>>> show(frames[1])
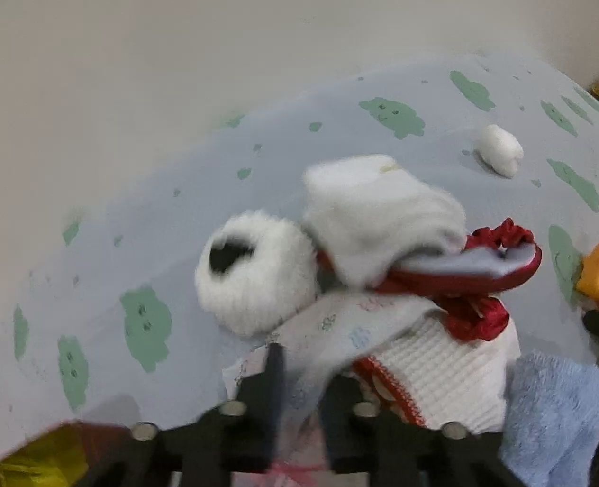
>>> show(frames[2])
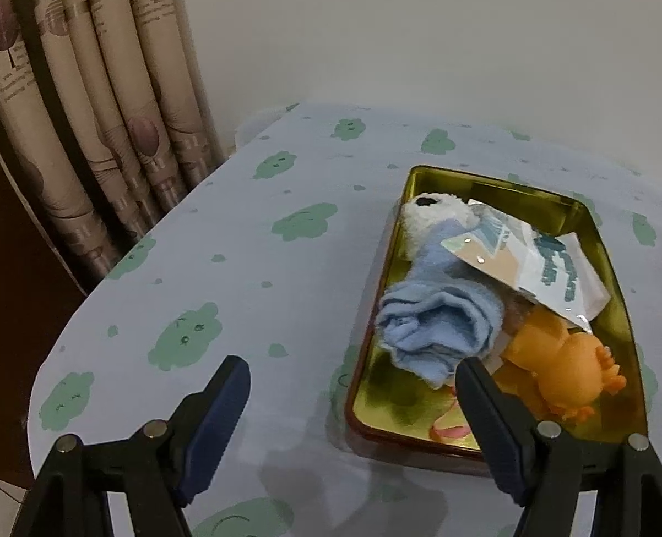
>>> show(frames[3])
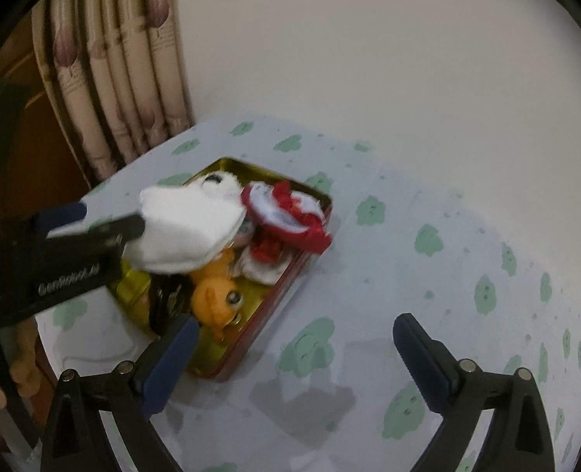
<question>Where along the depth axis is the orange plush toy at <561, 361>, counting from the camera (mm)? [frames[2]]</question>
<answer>159 mm</answer>
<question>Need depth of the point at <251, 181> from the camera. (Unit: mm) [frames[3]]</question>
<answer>335 mm</answer>
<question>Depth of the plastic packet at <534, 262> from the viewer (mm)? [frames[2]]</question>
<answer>169 mm</answer>
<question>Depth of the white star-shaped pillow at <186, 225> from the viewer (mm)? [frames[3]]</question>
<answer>177 mm</answer>
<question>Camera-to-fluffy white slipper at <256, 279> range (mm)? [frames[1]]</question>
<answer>139 mm</answer>
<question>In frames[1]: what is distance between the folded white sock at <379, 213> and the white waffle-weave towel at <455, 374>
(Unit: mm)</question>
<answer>76 mm</answer>
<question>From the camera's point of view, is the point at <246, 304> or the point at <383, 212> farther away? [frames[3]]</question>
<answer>the point at <383, 212></answer>
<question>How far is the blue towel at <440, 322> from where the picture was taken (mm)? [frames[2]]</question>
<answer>165 mm</answer>
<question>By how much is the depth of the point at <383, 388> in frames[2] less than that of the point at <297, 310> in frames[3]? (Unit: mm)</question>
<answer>42 mm</answer>
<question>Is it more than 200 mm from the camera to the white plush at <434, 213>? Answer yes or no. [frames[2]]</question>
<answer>yes</answer>
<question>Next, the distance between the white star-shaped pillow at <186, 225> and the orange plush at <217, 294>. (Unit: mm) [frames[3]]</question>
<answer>63 mm</answer>
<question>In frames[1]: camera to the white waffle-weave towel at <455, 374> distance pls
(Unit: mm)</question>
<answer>102 mm</answer>
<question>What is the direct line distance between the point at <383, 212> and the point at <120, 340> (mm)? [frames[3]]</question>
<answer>389 mm</answer>
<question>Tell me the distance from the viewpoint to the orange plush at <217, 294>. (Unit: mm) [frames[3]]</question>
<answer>190 mm</answer>
